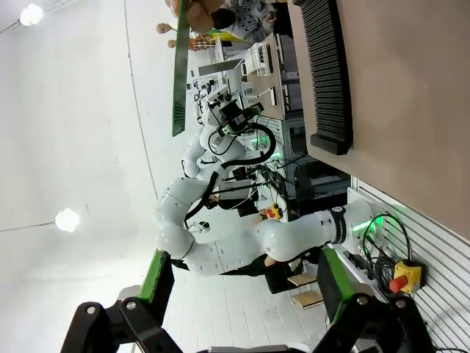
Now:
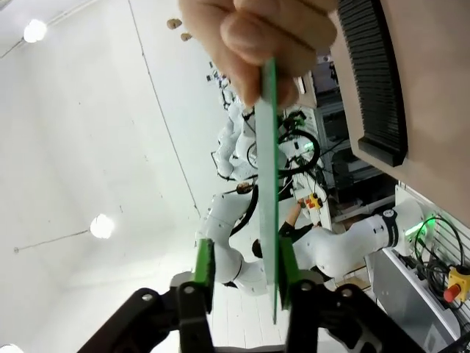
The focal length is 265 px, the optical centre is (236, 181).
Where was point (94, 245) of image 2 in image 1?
[57, 240]
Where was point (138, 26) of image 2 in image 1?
[128, 27]
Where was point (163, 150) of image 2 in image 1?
[135, 153]
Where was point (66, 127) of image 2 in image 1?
[44, 117]
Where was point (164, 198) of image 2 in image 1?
[131, 202]
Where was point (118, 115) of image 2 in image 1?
[96, 112]
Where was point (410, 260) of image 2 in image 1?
[359, 260]
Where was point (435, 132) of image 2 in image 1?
[376, 119]
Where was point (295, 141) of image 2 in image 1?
[261, 151]
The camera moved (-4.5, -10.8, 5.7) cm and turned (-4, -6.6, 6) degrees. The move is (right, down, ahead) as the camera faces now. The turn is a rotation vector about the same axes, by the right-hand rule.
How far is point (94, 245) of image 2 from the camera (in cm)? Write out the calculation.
Same point in image 1: (57, 240)
Lens distortion: too large to triangulate
Estimated depth ≈ 526.2 cm
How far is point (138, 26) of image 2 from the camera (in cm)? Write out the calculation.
Same point in image 1: (128, 27)
Lens distortion: too large to triangulate
Estimated depth ≈ 384.8 cm
